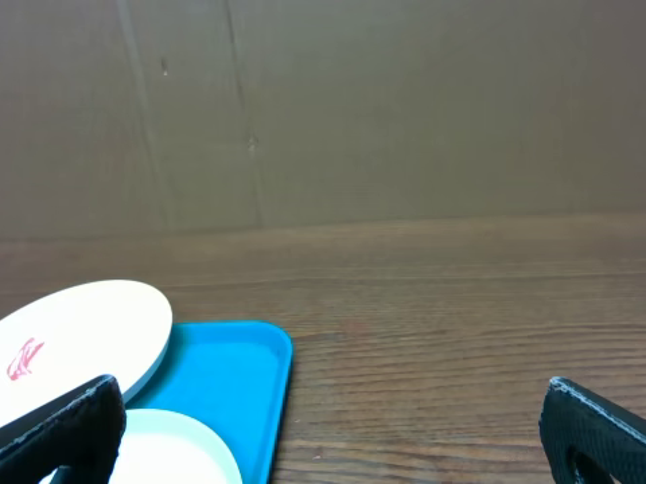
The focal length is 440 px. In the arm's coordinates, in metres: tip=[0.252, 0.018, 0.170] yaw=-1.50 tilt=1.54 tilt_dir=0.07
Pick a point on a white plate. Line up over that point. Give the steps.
White plate: at (51, 356)
Spot straight below the gripper: below the image
Offset right in the image ~ -0.273 m
Offset up in the image ~ 0.237 m
Image right, in the arm's axes = (cos(yaw), sin(yaw)) = (cos(-1.50), sin(-1.50)) = (0.071, -0.997)
Image up, in the arm's axes = (-sin(yaw), cos(yaw)) = (0.997, 0.071)
Move = offset right * image right + offset up * image up = -0.273 * (0.071, -0.997) + 0.237 * (0.997, 0.071) = (0.217, 0.289) m
New position = tip + move = (0.252, 0.018) + (0.217, 0.289) = (0.469, 0.307) m
Distance to move = sqrt(0.217**2 + 0.289**2) = 0.361 m
Lined up to begin with (within 0.02 m)? 0.361 >= 0.02, so no
